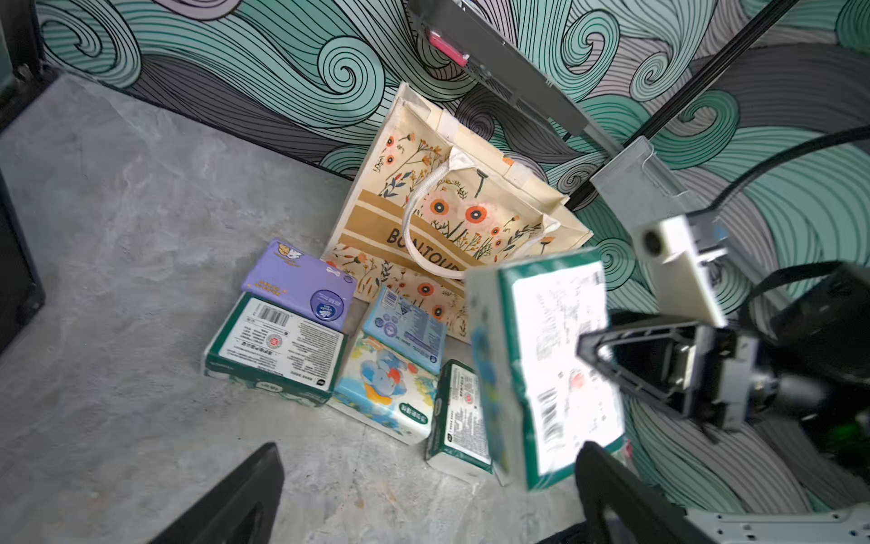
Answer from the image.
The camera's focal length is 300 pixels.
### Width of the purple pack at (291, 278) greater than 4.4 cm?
yep

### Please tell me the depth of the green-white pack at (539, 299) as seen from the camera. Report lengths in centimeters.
19.7

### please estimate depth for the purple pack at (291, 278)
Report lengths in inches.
16.4

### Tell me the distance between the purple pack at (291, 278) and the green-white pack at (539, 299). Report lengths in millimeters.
339

